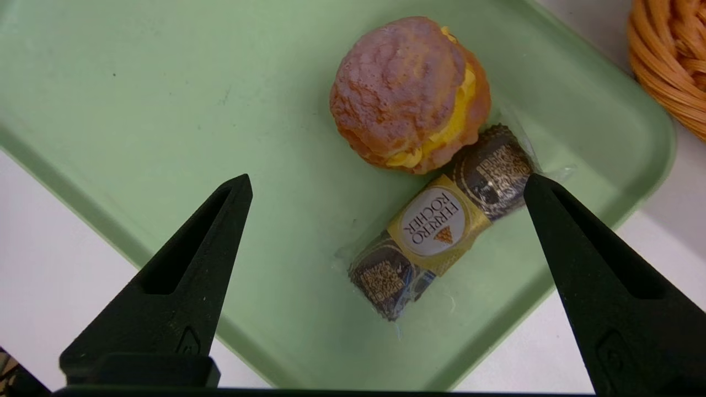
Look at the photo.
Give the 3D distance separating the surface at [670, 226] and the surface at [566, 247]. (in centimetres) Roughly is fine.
~16 centimetres

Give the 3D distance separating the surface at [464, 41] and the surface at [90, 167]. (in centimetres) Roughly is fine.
~25 centimetres

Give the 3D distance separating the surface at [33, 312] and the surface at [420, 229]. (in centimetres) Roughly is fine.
~29 centimetres

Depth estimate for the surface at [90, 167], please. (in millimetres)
~241 millimetres

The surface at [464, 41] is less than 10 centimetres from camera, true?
no

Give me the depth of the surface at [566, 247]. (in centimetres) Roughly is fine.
~9 centimetres

